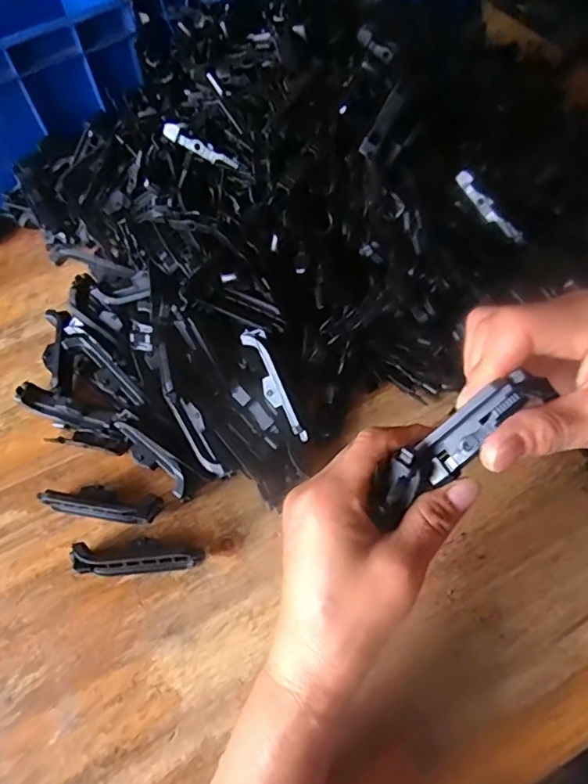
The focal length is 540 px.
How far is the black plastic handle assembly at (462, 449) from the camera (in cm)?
23.1
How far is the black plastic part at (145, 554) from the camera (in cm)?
31.2
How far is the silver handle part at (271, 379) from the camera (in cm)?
33.2
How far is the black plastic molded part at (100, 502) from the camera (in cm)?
32.9
